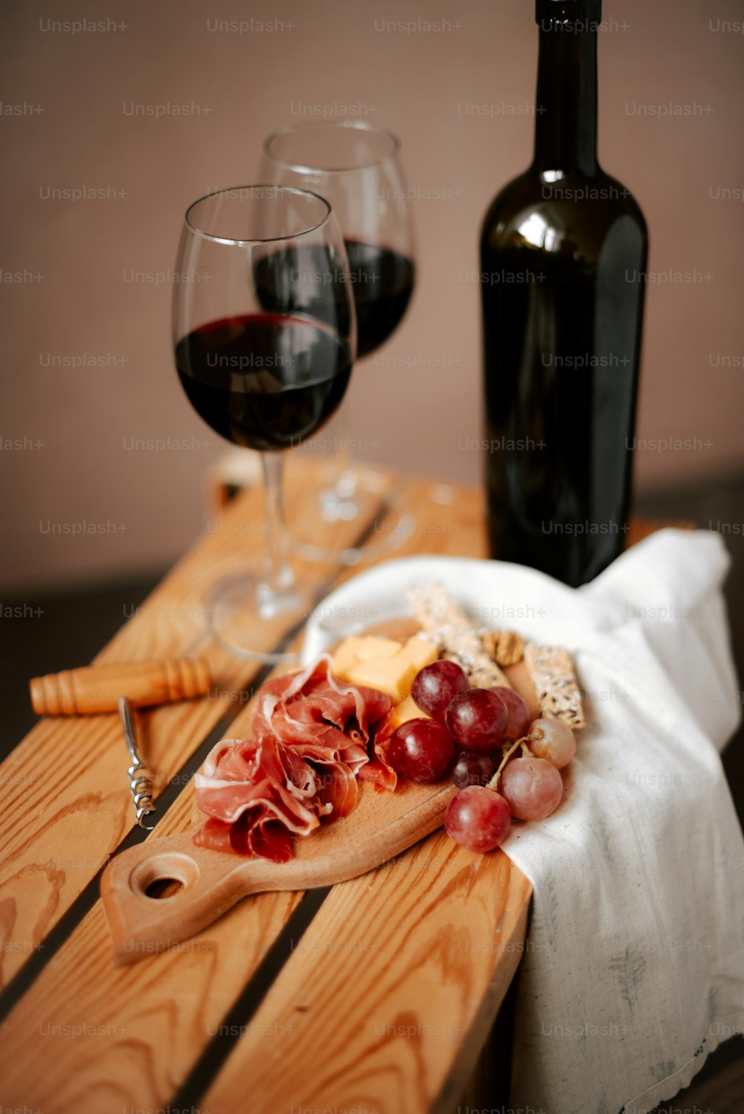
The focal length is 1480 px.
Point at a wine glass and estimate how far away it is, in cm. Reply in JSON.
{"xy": [263, 364], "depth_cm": 64.2}
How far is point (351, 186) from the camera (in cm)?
73.5
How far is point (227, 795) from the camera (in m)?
0.597
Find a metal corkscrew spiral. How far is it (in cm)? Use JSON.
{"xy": [137, 769], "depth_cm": 64.4}
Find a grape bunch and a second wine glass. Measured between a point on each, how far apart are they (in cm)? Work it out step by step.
Grape bunch: at (479, 751), depth ≈ 61.3 cm
Second wine glass: at (371, 266), depth ≈ 74.6 cm
Gap in the image plane ≈ 23.2 cm
Depth gap = 74.6 − 61.3 = 13.3 cm
Distance = √(gap in the image plane² + depth gap²) = √(23.2² + 13.3²) = 26.7 cm
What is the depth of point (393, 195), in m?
0.744
